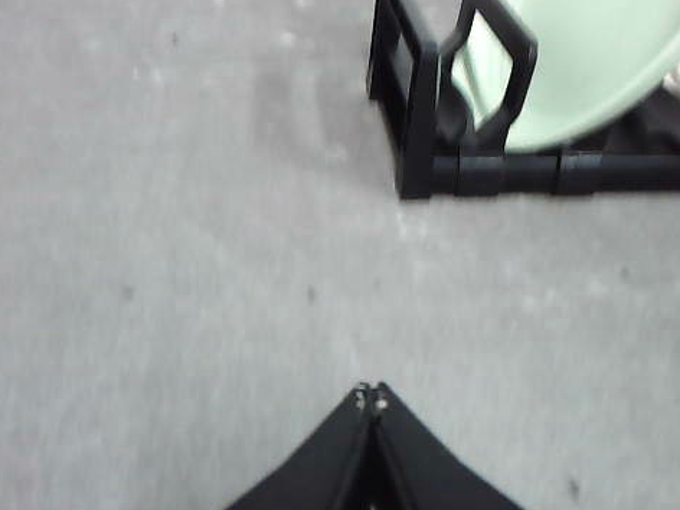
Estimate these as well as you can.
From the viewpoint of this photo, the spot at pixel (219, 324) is 26 cm away.
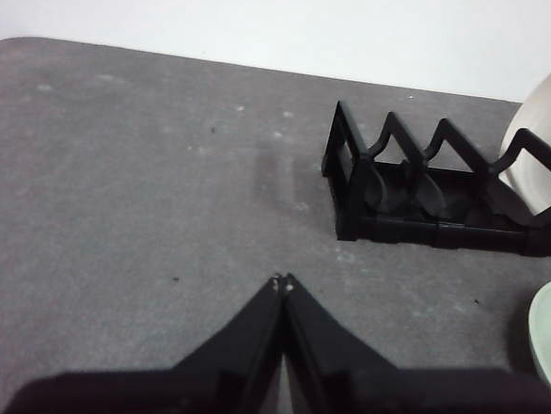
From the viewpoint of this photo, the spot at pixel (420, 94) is 73 cm away.
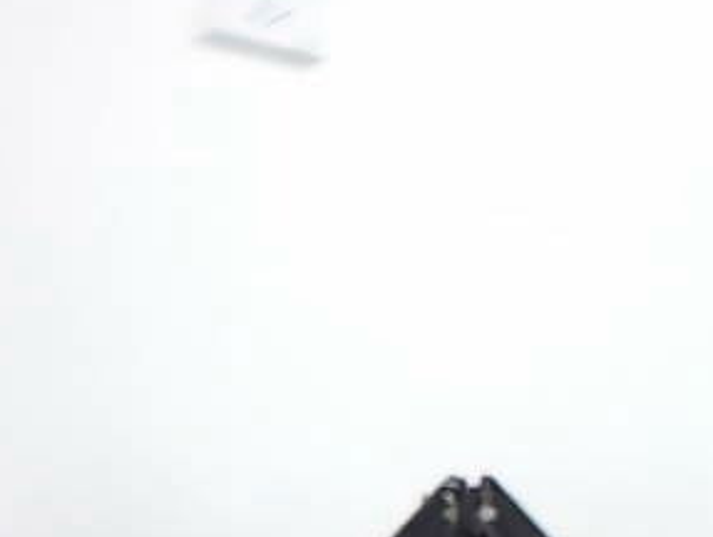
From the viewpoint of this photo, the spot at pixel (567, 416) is 92 cm away.
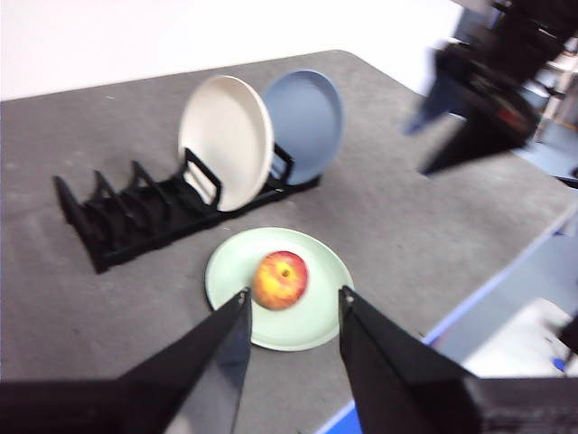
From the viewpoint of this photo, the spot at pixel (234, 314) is 11 cm away.
